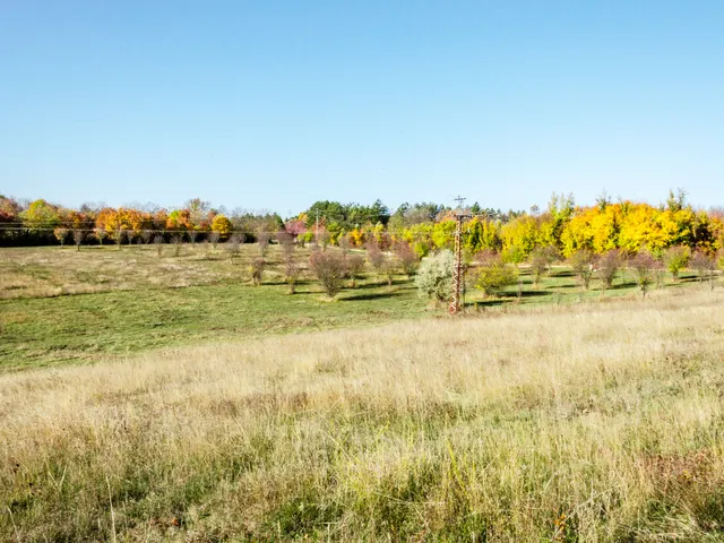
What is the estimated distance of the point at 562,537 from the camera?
2.73 m

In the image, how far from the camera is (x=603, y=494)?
3.11m

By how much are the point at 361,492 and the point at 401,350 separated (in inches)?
316

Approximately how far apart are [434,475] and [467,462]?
355 mm

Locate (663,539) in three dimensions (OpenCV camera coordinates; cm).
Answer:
(196, 174, 273)

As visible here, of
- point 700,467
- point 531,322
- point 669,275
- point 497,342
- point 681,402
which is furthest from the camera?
point 669,275

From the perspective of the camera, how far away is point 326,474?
363cm

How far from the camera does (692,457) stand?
3.59 m

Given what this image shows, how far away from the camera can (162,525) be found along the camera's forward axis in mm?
3246

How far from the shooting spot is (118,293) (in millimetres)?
47281

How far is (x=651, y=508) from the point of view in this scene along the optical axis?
10.0 feet

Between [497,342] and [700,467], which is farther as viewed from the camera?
[497,342]

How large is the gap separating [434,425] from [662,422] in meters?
2.35

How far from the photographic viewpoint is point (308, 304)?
4631cm

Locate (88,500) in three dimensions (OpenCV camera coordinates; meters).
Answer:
(-2.33, 1.96, 3.60)

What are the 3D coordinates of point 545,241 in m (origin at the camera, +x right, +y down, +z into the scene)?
(31.27, -5.10, 71.69)

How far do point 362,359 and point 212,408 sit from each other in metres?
4.61

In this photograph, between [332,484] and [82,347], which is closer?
[332,484]

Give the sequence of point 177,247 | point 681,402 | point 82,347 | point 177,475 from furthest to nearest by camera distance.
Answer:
point 177,247, point 82,347, point 681,402, point 177,475

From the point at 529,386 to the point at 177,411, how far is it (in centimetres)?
521

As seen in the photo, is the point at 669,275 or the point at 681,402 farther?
the point at 669,275

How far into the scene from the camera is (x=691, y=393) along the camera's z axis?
17.8 feet

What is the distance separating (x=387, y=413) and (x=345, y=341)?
29.1ft
